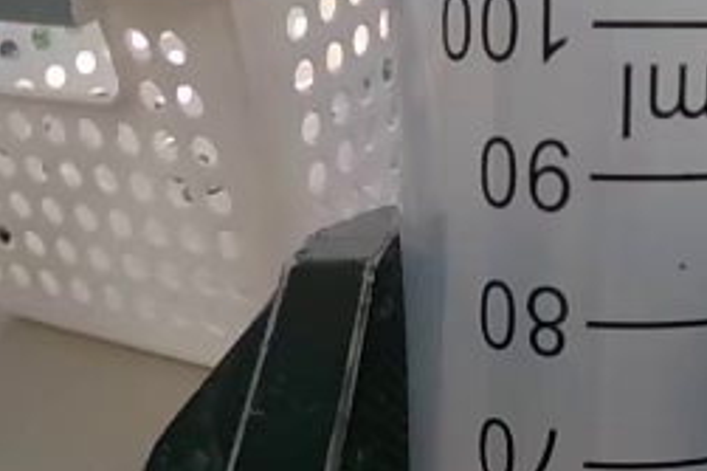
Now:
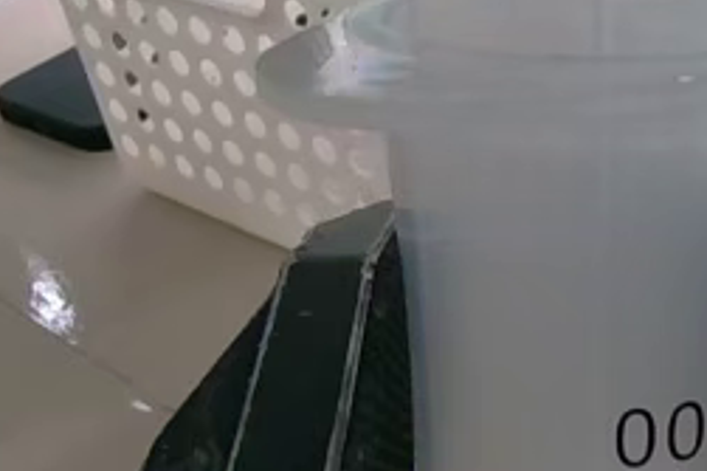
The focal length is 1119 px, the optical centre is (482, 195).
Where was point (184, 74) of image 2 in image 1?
[43, 181]
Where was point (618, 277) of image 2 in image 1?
moved
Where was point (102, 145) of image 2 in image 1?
out of view
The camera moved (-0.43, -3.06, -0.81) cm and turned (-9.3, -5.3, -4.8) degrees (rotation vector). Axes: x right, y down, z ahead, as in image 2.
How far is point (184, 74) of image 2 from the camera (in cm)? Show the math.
In image 1: (43, 181)
Lens distortion: small
With the camera's turn undone = (43, 181) rotated by (9.3, 5.3, 4.8) degrees = (162, -31)
Shift in y = -31 - 74 = -105 px
Pixels from centre = -31 - 195 = -226 px
Depth = (focal length * move down - pixels from centre * move ahead) / shift = (1119 * (-3.06) - (-226) * (-0.81)) / (-105) = (-3424.14 - 183.06) / (-105) = -3607.2 / (-105) = 34.4 cm
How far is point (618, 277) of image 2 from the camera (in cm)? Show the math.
In image 1: it moved, so can't triangulate
Estimated depth: about 8.2 cm
